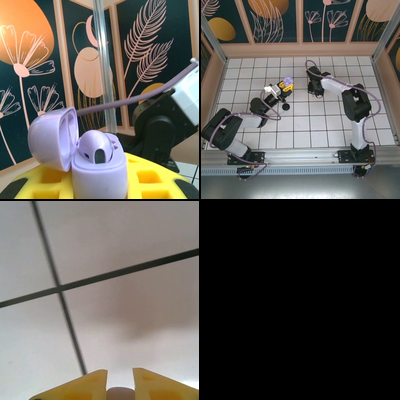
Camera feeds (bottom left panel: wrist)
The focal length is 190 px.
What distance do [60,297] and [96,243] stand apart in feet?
0.14

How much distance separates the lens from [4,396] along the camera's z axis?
15.4cm

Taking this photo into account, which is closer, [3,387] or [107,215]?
[107,215]

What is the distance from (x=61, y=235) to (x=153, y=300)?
0.07 meters

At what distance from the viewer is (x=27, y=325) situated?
0.14 m

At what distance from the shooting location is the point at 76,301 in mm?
126

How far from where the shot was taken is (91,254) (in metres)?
0.12

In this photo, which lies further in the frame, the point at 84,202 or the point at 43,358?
the point at 43,358

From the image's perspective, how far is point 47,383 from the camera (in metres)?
0.14

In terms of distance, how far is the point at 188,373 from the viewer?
0.11 meters

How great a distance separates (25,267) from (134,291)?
73 mm

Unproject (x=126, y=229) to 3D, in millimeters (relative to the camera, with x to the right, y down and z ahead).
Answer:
(16, -41, 111)

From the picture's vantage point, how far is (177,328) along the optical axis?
0.11 meters

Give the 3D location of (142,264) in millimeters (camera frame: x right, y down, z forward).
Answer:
(25, -21, 112)

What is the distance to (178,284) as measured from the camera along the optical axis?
4.24 inches

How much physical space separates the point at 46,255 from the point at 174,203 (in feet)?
0.27

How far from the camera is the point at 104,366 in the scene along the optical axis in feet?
0.42

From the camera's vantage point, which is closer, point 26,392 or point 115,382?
point 115,382

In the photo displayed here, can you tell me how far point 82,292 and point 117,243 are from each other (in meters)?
0.04

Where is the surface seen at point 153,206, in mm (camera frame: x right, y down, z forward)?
(30, -52, 105)
